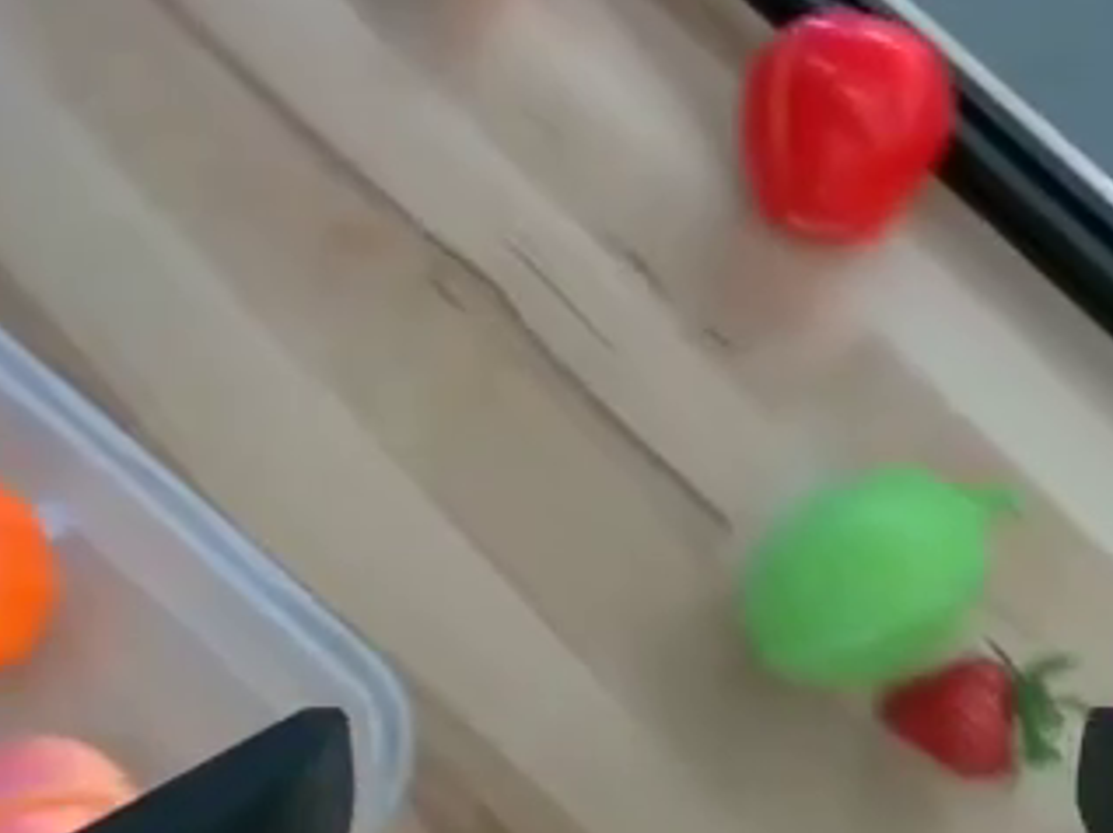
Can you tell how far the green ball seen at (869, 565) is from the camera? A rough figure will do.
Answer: 28 cm
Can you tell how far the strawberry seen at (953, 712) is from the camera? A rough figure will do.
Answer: 29 cm
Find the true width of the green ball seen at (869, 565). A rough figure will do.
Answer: 5 cm
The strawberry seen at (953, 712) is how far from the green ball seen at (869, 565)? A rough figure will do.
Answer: 4 cm
